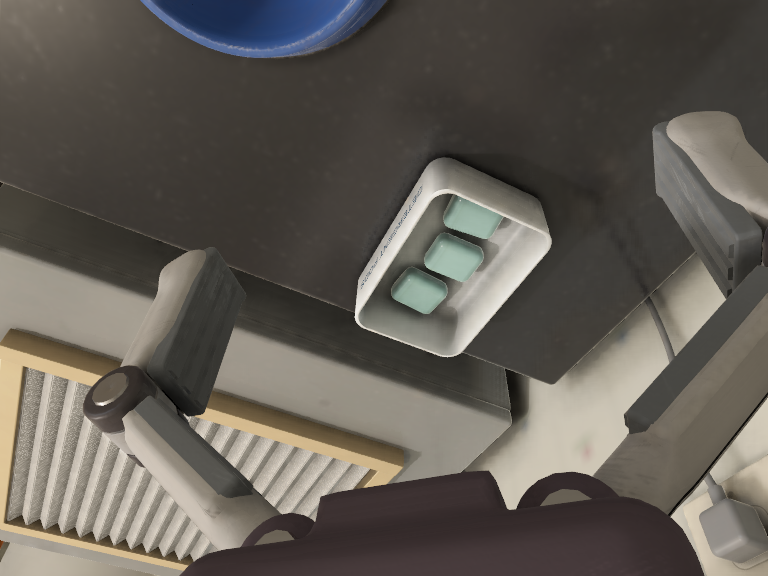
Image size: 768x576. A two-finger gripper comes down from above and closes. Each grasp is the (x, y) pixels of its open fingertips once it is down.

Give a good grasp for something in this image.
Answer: [[376, 229], [447, 259]]

